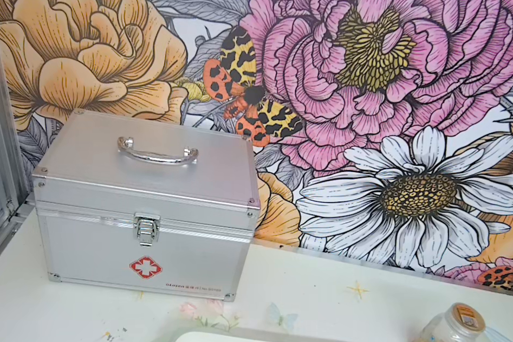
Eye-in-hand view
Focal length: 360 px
estimated width of the silver case ... 25 cm.
the silver case camera range ... 40 cm.
